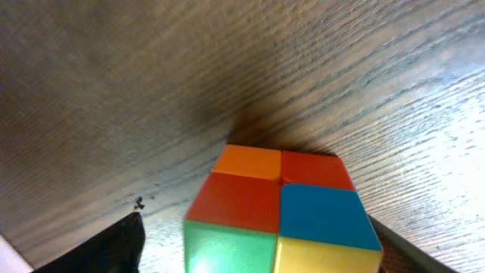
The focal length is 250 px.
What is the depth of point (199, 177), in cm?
11.7
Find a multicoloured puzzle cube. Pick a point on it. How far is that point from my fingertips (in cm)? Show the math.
Where the fingertips would meet: pixel (239, 226), depth ≈ 9.5 cm
Multicoloured puzzle cube: pixel (276, 220), depth ≈ 6.4 cm
Ahead = object depth - fingertip depth = 6.4 - 9.5 = -3.1 cm
Right of the fingertips ≈ 1.0 cm
Down from the fingertips ≈ -1.3 cm
Straight-line distance = √(ahead² + right² + down²) = √((-3.1)² + 1.0² + (-1.3)²) = 3.5 cm
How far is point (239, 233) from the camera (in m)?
0.061
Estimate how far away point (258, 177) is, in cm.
8.2
